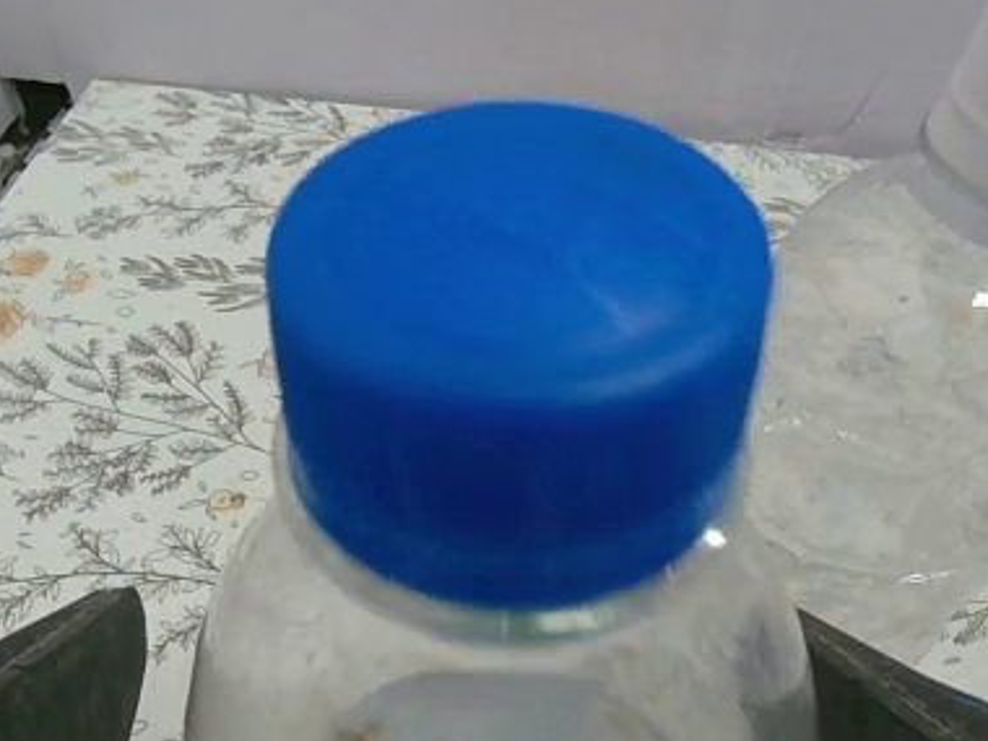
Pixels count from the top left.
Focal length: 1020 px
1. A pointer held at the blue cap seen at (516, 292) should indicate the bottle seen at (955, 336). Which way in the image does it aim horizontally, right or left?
right
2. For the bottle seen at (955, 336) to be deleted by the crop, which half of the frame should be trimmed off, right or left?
right
